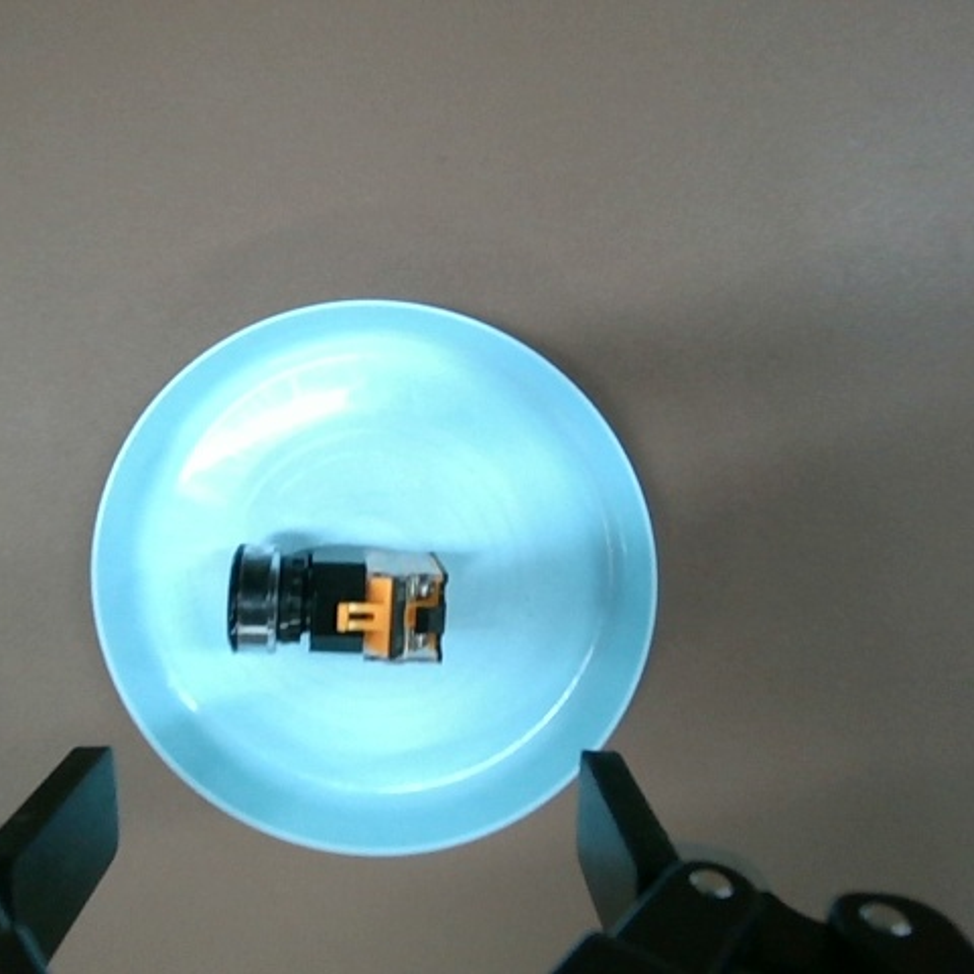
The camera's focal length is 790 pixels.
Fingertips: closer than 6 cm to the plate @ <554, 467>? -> No
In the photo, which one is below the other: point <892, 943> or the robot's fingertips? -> Point <892, 943>
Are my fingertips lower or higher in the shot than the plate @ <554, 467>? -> Lower
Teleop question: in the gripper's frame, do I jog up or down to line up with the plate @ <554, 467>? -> Up
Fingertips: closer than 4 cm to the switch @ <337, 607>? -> No
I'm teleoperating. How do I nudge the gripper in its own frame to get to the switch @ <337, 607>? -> 0.8 cm to the left / 2.1 cm up / 7.8 cm forward
